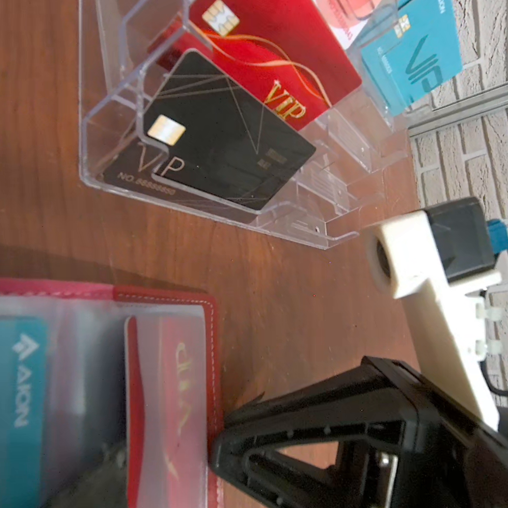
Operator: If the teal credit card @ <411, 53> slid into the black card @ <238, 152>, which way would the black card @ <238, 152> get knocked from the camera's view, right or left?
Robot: left
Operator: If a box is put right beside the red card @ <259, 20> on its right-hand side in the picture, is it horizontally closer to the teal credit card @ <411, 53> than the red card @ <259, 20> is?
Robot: yes
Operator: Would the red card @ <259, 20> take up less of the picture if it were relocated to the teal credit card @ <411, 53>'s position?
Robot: yes
